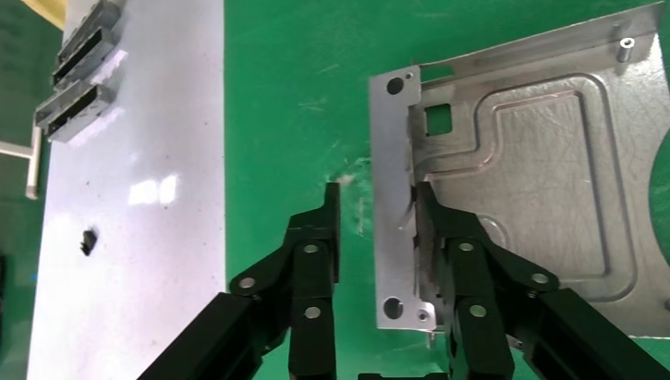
(1) What depth does the camera see pixel [385, 126] at?
Solution: 17.6 cm
(2) Hey, which is nearer the camera, pixel [641, 272] or pixel [250, 192]?
Solution: pixel [641, 272]
(3) Q: distance between pixel [271, 97] and pixel [169, 331]?
Solution: 30.0 cm
(4) camera distance: pixel [428, 8] less than pixel [271, 97]? (Y/N)
Solution: Y
(5) Which one is more distant from the lens: pixel [169, 331] or pixel [166, 41]?
Solution: pixel [166, 41]
(6) How far from pixel [166, 41] is pixel [385, 126]?
Solution: 45.1 cm
